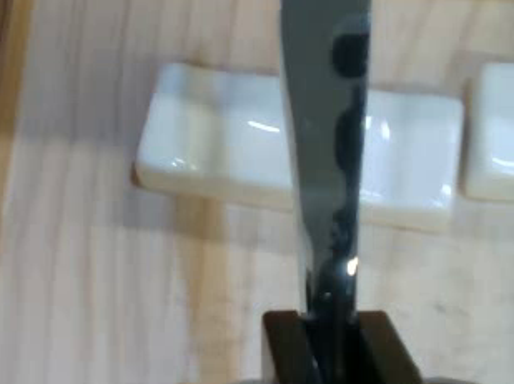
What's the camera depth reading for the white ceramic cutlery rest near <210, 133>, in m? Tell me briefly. Around 0.341 metres.
